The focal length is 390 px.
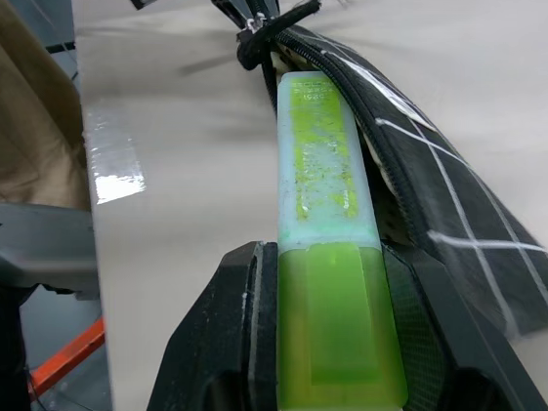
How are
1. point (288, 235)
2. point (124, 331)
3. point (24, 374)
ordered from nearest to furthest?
point (288, 235), point (124, 331), point (24, 374)

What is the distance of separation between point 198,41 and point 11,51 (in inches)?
22.13

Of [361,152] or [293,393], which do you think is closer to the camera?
[293,393]

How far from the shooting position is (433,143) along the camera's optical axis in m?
0.134

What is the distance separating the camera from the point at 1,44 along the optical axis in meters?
0.657

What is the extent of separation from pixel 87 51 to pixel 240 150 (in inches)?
6.65

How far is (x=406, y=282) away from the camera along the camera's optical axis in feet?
0.241

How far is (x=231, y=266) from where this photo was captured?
0.080 meters

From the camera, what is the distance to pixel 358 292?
78 millimetres

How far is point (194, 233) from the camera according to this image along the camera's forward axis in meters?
0.211

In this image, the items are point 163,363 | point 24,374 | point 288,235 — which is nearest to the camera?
point 163,363

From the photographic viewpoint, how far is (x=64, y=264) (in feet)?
1.239

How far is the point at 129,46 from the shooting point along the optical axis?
1.007 feet

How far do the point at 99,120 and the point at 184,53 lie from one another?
0.273 feet

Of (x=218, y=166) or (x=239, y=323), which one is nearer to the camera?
(x=239, y=323)

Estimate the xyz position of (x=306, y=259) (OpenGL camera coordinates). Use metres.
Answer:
(0.007, -0.012, -0.085)

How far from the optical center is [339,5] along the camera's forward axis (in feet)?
1.041

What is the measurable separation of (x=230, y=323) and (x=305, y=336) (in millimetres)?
18

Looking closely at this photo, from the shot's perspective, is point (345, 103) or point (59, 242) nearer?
point (345, 103)

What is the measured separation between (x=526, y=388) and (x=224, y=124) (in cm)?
22.5

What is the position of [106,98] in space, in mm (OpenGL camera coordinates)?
(-118, 76, -277)

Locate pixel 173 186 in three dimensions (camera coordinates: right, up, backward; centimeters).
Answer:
(-5.9, 1.1, -23.0)
